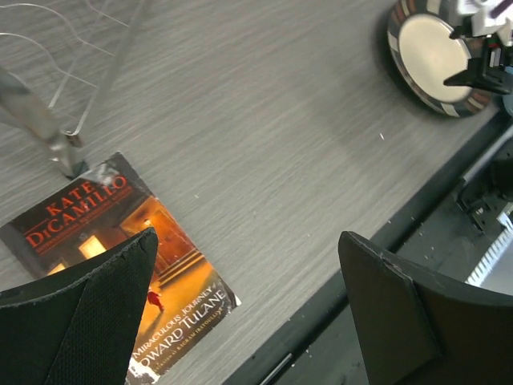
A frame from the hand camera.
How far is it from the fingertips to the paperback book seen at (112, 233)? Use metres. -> 0.203 metres.
